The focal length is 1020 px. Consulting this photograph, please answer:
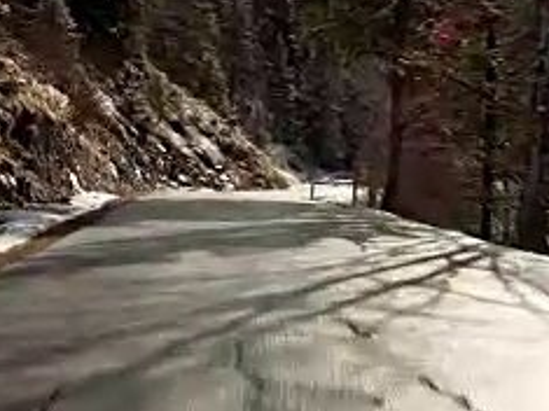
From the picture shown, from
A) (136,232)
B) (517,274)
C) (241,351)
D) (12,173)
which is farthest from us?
(12,173)

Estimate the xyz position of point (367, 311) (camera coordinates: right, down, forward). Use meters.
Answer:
(0.84, 0.96, 9.14)

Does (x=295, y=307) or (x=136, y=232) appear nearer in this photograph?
(x=295, y=307)

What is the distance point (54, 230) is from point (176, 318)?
861cm

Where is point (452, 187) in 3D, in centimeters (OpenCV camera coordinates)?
(538, -53, 3074)

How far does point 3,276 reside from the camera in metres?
11.1

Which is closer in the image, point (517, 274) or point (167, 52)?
point (517, 274)

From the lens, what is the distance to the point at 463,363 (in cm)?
714

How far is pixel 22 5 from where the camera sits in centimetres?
3160

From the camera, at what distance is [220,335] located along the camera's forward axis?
25.8ft

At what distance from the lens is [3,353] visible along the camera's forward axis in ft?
23.3

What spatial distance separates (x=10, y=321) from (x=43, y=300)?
1061 mm

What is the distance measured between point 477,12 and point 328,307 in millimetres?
15636

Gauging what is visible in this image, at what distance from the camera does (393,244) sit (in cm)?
1533

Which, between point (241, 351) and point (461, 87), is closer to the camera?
point (241, 351)

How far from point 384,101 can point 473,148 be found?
28.6 feet

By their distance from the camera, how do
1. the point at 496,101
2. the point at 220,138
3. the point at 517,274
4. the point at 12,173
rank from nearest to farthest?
the point at 517,274, the point at 12,173, the point at 496,101, the point at 220,138

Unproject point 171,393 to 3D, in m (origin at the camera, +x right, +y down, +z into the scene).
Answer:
(-0.61, 1.12, 6.08)

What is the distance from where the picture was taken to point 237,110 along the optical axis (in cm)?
6973

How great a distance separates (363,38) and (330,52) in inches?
63.4

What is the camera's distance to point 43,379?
6.39m

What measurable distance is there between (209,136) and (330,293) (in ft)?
130

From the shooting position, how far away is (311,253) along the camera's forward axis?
13424 mm
